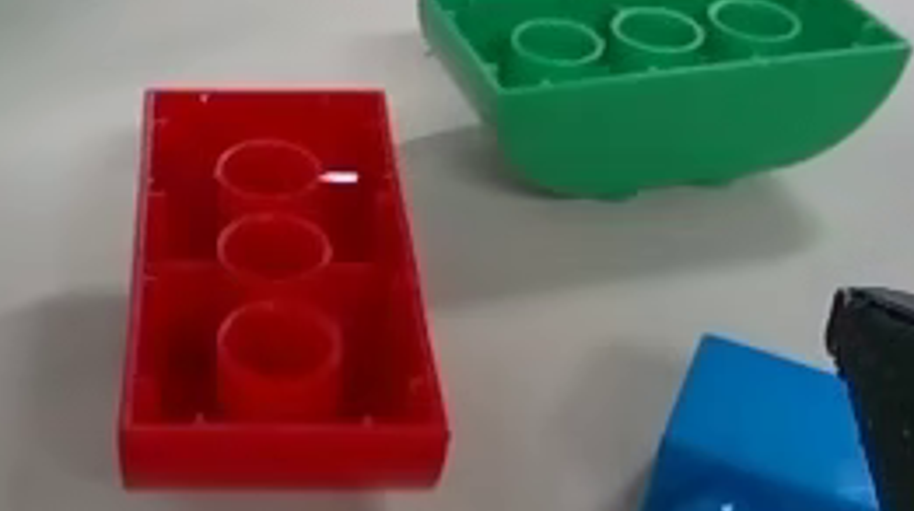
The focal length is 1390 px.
Told to pick the object farther right in the photo, which should the robot choose: the red block near <278, 337> or the blue block near <758, 495>?
Answer:
the blue block
Which way would a fan aimed from the red block near <278, 337> at the blue block near <758, 495> push the air, left or right as seen by the camera?
Answer:
right
If fog creeps into the image from the top edge, which of the blue block near <758, 495> or the red block near <278, 337> is swallowed first?
Answer:
the red block
In standard image coordinates, where y grows downward, which of the blue block near <758, 495> or the red block near <278, 337> has the larger y value?
Answer:
the blue block
